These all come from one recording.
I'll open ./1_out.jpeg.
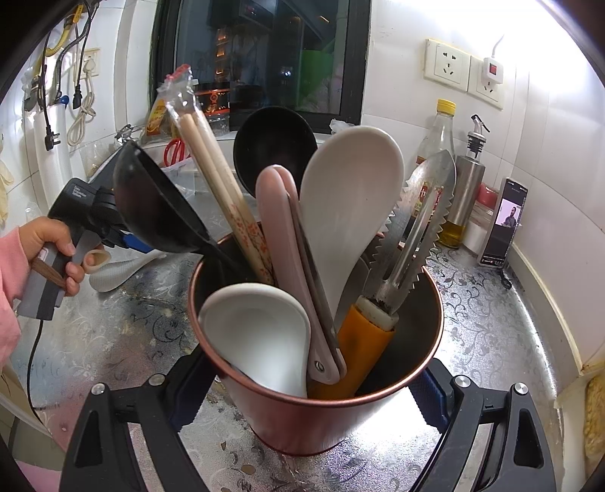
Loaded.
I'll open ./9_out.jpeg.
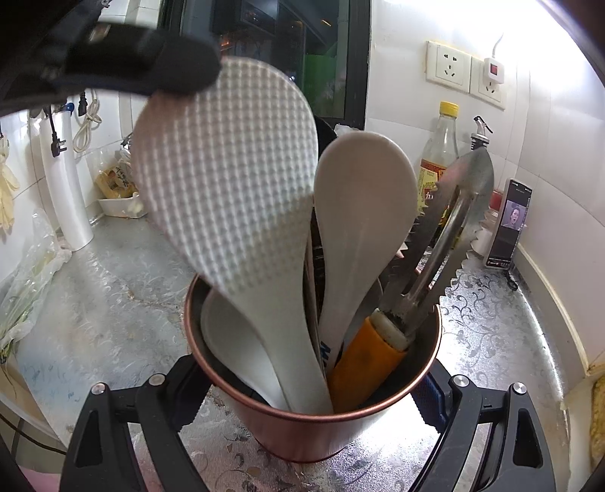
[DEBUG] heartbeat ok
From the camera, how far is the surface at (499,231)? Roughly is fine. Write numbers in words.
Thirty centimetres.
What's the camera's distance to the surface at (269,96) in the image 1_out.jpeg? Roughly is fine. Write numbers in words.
Forty-six centimetres.
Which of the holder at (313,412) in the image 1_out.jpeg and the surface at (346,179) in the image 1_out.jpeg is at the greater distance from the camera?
The surface at (346,179) in the image 1_out.jpeg.
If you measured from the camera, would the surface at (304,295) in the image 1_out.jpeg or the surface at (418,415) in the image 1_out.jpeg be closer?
The surface at (304,295) in the image 1_out.jpeg.
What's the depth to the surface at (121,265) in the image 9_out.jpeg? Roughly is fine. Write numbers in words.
Thirty centimetres.
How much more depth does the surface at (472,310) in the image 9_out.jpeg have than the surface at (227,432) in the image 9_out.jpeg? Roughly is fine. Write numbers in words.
Eleven centimetres.
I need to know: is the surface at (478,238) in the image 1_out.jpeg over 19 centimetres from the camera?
Yes.
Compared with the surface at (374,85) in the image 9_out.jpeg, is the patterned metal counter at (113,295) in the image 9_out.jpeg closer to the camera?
Yes.
